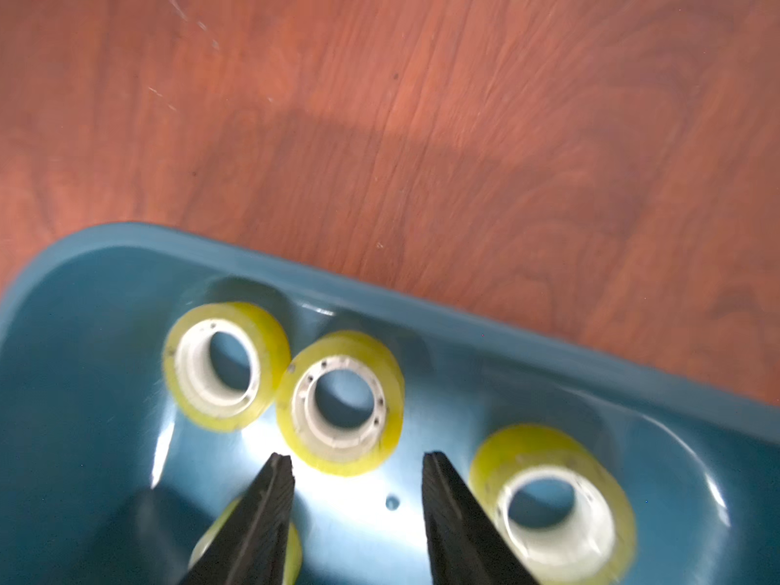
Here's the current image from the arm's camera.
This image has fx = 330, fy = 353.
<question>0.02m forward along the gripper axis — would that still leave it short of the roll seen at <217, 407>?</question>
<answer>yes</answer>
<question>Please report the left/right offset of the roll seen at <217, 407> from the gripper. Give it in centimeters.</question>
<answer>left by 5.9</answer>
